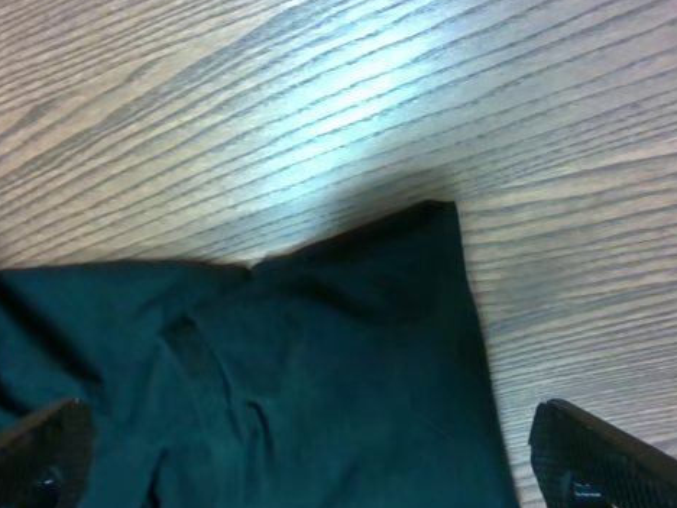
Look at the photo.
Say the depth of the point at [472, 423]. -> approx. 0.282 meters
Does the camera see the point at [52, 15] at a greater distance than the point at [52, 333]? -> no
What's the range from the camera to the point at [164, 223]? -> approx. 0.278 meters
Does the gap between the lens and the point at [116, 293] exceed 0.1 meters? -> yes
